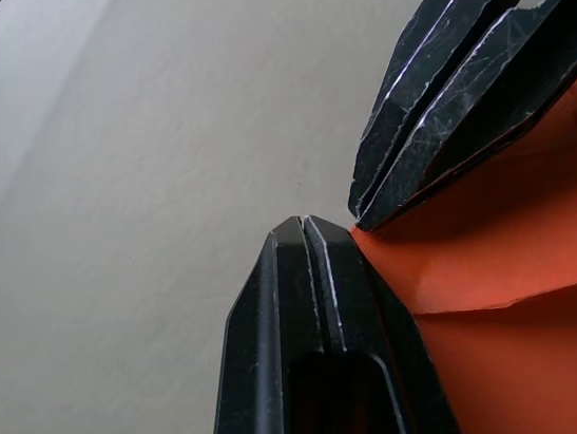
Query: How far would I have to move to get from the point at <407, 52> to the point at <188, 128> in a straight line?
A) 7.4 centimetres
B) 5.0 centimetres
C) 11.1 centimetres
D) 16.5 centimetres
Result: A
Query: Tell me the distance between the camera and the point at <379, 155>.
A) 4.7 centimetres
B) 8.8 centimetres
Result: B
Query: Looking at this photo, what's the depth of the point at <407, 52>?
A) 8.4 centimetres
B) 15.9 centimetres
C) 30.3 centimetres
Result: A
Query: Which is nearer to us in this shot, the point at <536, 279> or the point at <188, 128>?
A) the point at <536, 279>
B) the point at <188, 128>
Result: A
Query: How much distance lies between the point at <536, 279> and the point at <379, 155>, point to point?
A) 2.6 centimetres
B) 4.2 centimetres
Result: B
